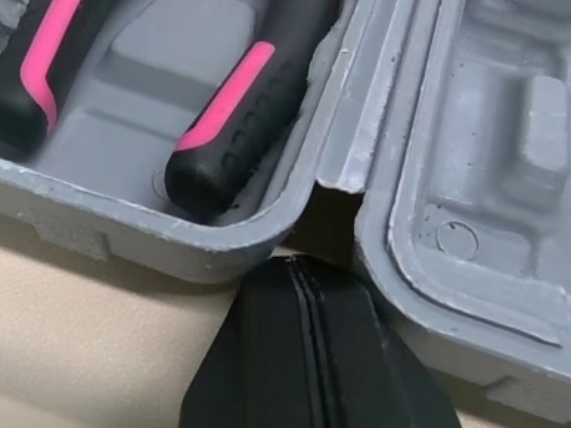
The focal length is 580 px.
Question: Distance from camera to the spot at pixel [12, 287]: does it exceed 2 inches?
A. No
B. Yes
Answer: B

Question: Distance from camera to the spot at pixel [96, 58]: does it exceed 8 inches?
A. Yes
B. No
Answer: B

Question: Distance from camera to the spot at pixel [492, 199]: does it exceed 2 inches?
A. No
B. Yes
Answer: B

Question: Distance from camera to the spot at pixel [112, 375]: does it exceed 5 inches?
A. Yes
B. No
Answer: B

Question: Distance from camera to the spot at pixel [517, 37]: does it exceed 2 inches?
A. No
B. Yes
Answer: B

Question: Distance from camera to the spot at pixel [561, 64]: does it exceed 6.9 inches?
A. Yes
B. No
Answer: B

